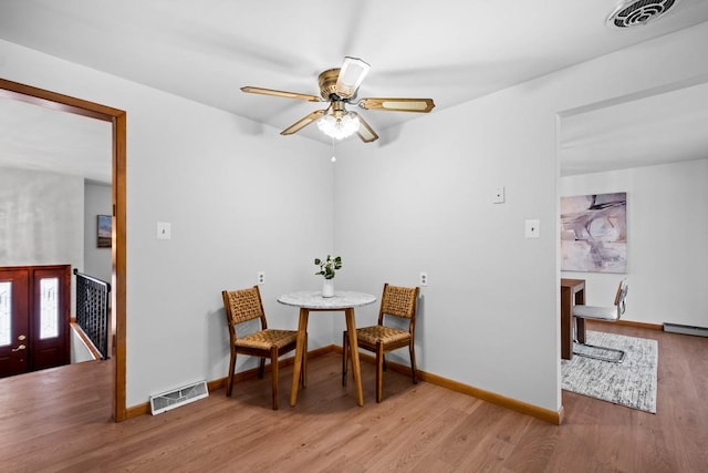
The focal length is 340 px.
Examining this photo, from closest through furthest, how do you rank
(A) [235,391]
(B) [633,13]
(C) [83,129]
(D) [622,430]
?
(B) [633,13] → (D) [622,430] → (A) [235,391] → (C) [83,129]

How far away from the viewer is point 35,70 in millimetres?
2010

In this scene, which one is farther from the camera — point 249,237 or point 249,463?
point 249,237

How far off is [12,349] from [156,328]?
14.8 feet

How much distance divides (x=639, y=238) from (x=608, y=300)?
3.29 ft

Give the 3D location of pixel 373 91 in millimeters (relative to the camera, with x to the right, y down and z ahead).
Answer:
(143, -1068, 2506)

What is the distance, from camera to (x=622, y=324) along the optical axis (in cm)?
507

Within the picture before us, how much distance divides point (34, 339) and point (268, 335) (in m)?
4.89

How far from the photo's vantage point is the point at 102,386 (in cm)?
283

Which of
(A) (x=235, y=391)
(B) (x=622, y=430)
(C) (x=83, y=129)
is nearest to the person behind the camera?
(B) (x=622, y=430)

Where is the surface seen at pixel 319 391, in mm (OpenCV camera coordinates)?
(-284, 1262, 2770)

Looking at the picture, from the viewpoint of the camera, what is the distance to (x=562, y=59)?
2.10 m

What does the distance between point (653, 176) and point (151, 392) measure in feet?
21.2

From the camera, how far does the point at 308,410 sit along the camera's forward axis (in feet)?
8.05

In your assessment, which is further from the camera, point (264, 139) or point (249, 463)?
point (264, 139)

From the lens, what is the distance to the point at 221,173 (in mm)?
2893

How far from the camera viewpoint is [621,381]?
2936 mm

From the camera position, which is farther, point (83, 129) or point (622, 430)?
point (83, 129)

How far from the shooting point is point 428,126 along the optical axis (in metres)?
2.98

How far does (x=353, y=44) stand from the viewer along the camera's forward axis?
75.2 inches

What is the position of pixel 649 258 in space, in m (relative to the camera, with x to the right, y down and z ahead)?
(4.23, 0.32, 4.86)

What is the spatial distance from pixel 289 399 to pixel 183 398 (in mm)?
787

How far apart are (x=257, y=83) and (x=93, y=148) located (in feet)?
9.13
